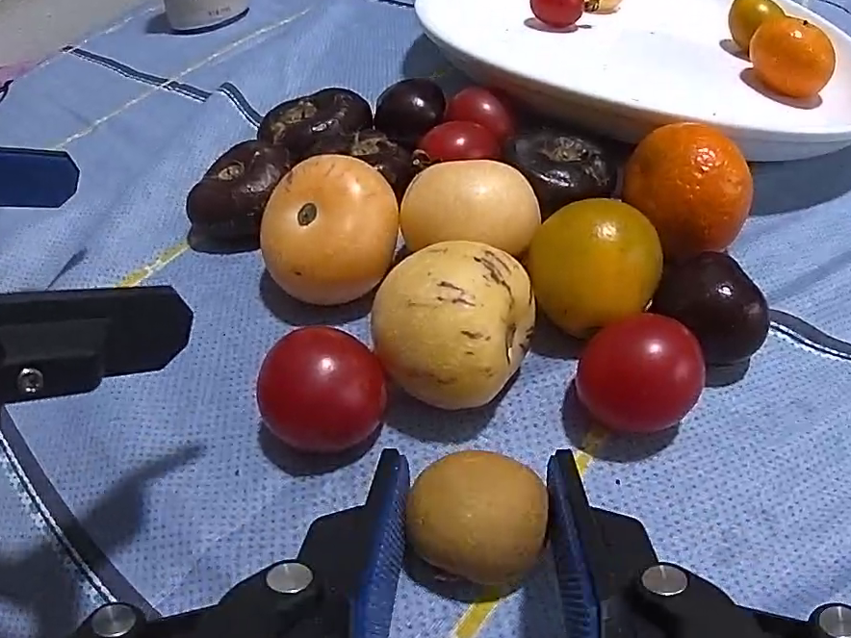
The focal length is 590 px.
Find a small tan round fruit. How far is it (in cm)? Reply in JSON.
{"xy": [477, 515], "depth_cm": 10.7}
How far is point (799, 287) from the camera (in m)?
0.18
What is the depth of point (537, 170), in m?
0.19
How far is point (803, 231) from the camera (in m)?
0.20
